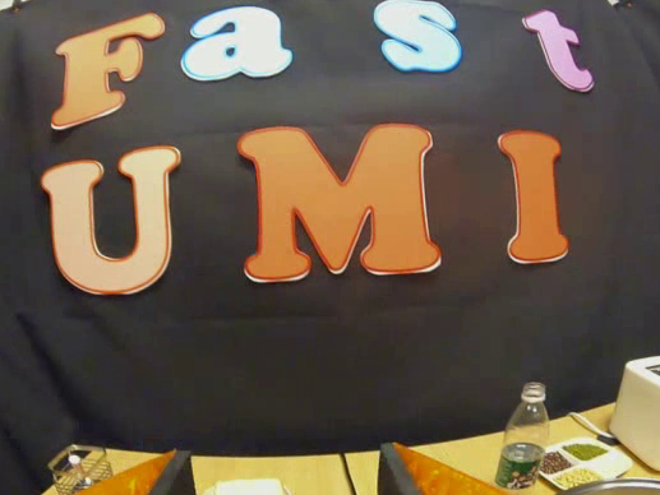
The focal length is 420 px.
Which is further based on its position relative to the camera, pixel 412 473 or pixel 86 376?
pixel 86 376

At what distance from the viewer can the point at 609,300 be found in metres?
0.712

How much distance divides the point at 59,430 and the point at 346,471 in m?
0.631

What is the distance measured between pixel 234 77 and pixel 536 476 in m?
0.895

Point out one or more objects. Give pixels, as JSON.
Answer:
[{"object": "wire basket", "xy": [78, 467]}]

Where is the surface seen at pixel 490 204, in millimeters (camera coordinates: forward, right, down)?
(698, 296, -90)

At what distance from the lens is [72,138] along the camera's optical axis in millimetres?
674

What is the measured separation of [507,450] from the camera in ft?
1.427

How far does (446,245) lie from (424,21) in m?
0.538

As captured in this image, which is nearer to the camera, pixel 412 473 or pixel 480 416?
pixel 412 473

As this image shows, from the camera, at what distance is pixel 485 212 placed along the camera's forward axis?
0.697m

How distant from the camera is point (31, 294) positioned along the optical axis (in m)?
0.658

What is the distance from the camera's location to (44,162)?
26.34 inches

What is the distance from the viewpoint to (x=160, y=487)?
0.097 m

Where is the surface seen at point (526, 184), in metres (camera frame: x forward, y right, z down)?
(0.702, 0.378, -0.139)

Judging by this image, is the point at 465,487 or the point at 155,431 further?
the point at 155,431

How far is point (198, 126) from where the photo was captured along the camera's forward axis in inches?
26.84

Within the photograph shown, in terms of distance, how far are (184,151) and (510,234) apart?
61.6 centimetres
